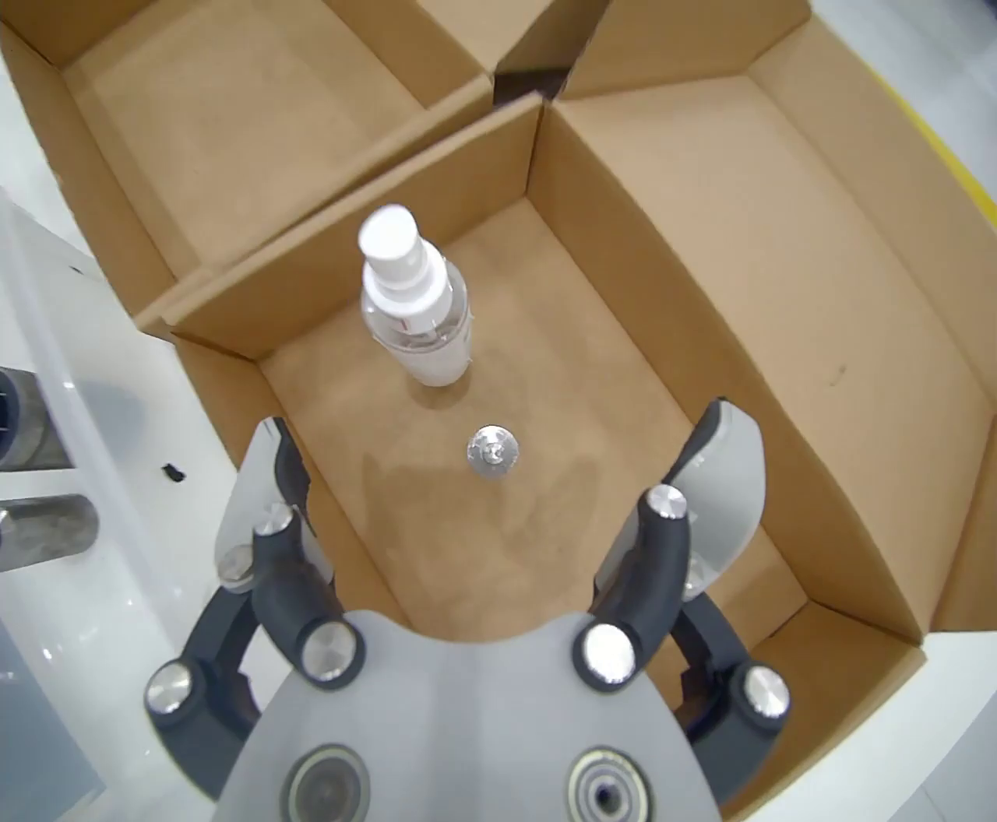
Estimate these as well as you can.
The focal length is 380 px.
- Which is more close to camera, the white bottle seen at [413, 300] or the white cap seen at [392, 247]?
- Of the white bottle seen at [413, 300] and the white cap seen at [392, 247], the camera is closer to the white cap.
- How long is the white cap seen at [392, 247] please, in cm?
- Based on the photo, the length of the white cap seen at [392, 247] is estimated at 2.0 cm.
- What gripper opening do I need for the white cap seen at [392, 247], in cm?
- For the white cap seen at [392, 247], the width is 1.4 cm.
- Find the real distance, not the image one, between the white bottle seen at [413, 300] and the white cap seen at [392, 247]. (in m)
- The white bottle seen at [413, 300] and the white cap seen at [392, 247] sit about 0.024 m from each other.
